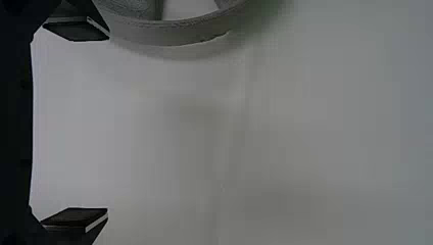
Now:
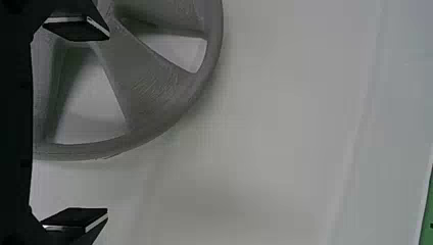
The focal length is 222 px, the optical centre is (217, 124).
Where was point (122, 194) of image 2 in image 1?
[227, 83]
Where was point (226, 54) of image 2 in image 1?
out of view
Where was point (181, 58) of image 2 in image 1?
out of view
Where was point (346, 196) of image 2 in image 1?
out of view
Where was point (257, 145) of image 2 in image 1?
[355, 21]
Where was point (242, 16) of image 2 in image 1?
out of view
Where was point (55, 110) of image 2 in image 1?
[158, 10]
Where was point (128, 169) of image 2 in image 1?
[228, 59]
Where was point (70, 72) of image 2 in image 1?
out of view
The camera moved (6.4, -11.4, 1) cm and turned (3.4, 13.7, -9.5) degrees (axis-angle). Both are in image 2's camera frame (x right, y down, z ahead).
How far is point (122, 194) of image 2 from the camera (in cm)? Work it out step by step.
In image 1: (227, 83)
Lens distortion: small
Without the rotation = (227, 83) rotated by (-3.4, -13.7, 9.5) degrees = (179, 94)
Shift in y = 94 − 194 = -100 px
Pixels from centre = 94 − 124 = -30 px
Depth = (focal length × move down − pixels from centre × move ahead) / shift = (222 × (-11.4) − (-30) × 1) / (-100) = (-2530.8 − (-30)) / (-100) = -2500.8 / (-100) = 25.0 cm
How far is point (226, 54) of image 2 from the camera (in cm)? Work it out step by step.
In image 1: out of view, so can't triangulate
Depth ≈ 29.5 cm
